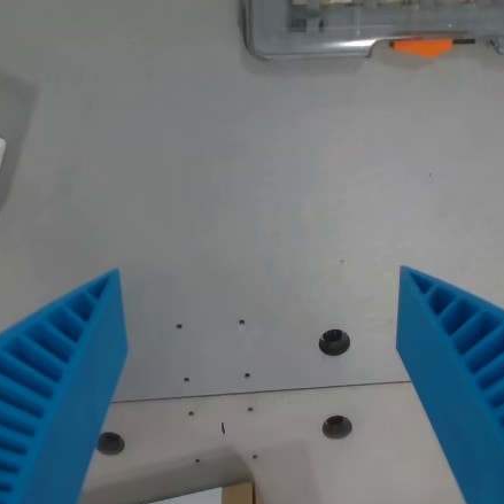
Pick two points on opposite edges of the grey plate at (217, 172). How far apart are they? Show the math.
Actual span ≈ 18.9 cm
Opposite edges: (254, 60), (254, 390)
Span in the image = 390 - 60 = 330 px
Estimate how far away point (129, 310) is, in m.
0.390
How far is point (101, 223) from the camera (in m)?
0.367
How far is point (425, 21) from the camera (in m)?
0.310
